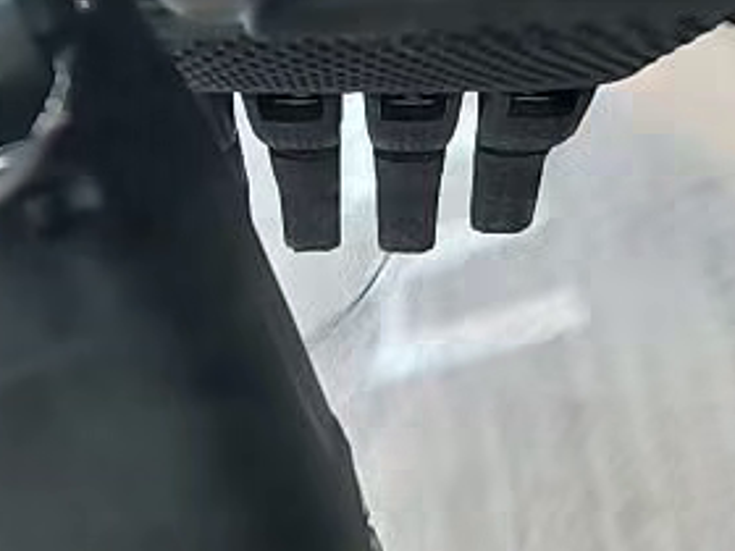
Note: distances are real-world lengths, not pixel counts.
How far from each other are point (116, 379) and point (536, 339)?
83.5 centimetres

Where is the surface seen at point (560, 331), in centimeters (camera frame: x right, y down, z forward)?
(20.3, 6.0, 84.3)

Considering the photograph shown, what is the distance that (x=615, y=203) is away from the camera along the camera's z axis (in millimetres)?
825

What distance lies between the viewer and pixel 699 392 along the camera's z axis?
0.727 m

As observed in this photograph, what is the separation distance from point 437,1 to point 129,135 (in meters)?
0.024

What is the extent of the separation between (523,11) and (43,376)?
0.043 metres

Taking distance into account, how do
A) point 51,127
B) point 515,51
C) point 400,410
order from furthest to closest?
1. point 400,410
2. point 515,51
3. point 51,127

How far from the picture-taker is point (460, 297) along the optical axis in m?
0.946

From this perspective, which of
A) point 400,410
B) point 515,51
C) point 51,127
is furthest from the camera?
point 400,410

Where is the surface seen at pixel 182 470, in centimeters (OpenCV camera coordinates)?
(-1.3, 1.3, 5.3)

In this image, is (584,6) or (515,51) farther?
(515,51)

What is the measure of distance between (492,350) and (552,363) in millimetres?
81

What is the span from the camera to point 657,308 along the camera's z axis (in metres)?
0.772

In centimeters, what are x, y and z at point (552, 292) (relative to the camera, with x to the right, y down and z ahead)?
(19.7, 1.9, 85.7)

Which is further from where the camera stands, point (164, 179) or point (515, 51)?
point (515, 51)

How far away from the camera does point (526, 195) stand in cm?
15.3

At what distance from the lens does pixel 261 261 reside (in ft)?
0.198

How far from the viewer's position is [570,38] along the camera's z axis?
0.254ft

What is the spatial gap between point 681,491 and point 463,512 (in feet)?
0.825

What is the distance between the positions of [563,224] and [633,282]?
10.9cm

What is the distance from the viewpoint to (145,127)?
5.2 cm

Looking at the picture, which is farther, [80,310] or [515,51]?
[515,51]

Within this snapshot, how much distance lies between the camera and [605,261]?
820mm
